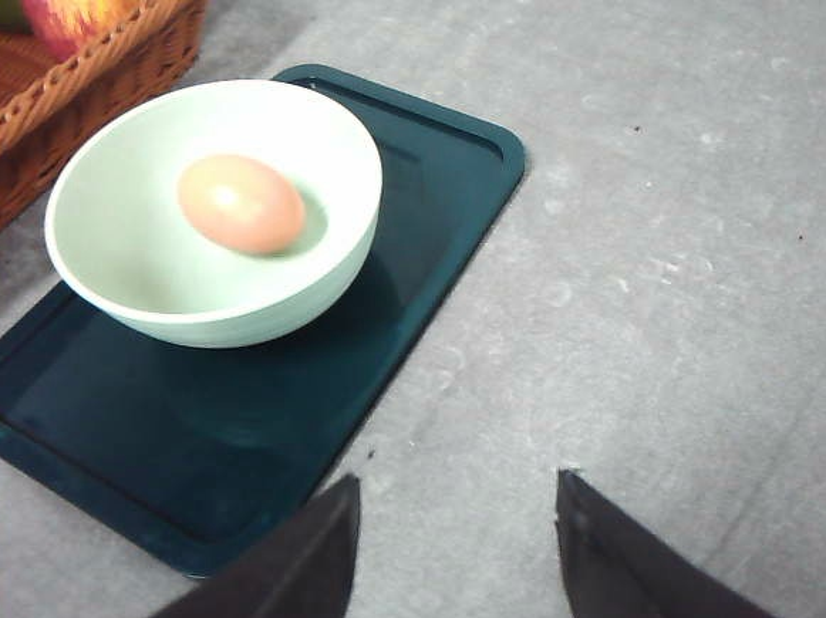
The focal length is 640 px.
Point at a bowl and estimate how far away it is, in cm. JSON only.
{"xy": [122, 245], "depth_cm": 27.9}
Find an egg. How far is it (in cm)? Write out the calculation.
Position in the image: (236, 199)
Edge pixels: (177, 182), (303, 224)
Span in pixels = sqrt((303 - 177)^2 + (224 - 182)^2) = 133 px
Real span ≈ 5.8 cm
Depth = focal length * real span / span in pixels = 640 * 5.8 / 133 = 27.9 cm
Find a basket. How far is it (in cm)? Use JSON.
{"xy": [50, 105], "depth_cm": 28.7}
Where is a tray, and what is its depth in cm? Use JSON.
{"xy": [189, 448], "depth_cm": 26.5}
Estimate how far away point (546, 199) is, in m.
0.339
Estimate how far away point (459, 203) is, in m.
0.333
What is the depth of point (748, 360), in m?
0.288
